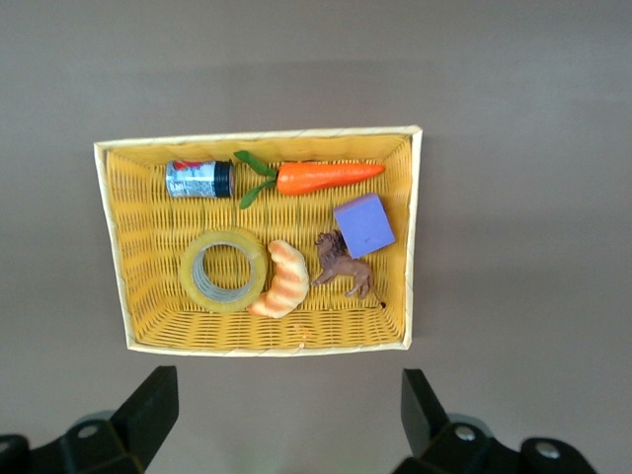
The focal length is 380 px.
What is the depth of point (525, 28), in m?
0.483
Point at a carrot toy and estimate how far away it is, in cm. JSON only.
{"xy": [294, 178], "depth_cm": 48.7}
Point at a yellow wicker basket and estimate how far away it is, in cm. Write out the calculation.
Position in the image: (152, 226)
Opposite edges: (112, 252), (414, 237)
Size in the image = sqrt((414 - 112)^2 + (252 - 237)^2) = 302 px
Actual size ≈ 38.2 cm
Depth = focal length * actual size / size in the image = 380 * 38.2 / 302 = 48.1 cm
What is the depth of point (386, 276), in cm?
53.6
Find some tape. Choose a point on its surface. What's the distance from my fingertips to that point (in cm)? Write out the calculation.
Where the fingertips would meet: pixel (293, 377), depth ≈ 16.4 cm
Tape: pixel (218, 300), depth ≈ 50.8 cm
Ahead = object depth - fingertip depth = 50.8 - 16.4 = 34.4 cm
Right of the fingertips ≈ -12.2 cm
Down from the fingertips ≈ 2.3 cm
Total distance = sqrt(ahead^2 + right^2 + down^2) = sqrt(34.4^2 + (-12.2)^2 + 2.3^2) = 36.6 cm
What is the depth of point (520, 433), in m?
0.614
